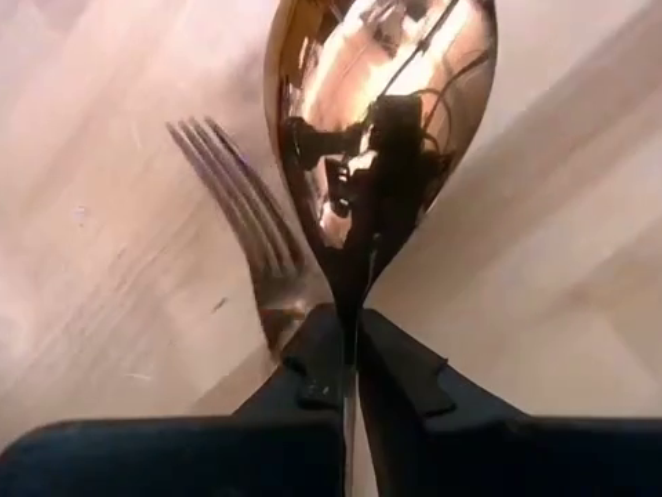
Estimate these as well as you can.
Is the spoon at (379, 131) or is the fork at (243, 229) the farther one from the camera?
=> the fork
